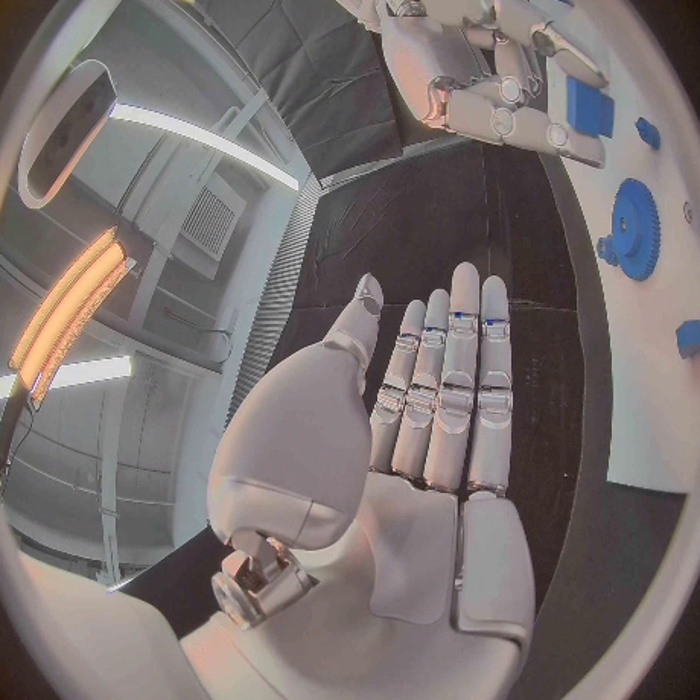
Prompt: I want the one farther from the camera, the spot at pixel (455, 155) or the spot at pixel (201, 364).
Response: spot at pixel (201, 364)

Prompt: What distance separates the spot at pixel (260, 186) from the camera? Measure in feet.
Response: 6.9

Prompt: I'd like to know the distance between the spot at pixel (498, 218) and the spot at pixel (455, 155). Measure in feet.
Response: 1.4

Prompt: Figure out whether the spot at pixel (498, 218) or the spot at pixel (464, 146) is nearer the camera.
Response: spot at pixel (498, 218)

Prompt: What depth would a depth sensor at the camera report for the spot at pixel (206, 238)? Measure in feet.
Response: 5.8

Prompt: depth of the spot at pixel (225, 271)
Measure in feet.
Response: 6.7

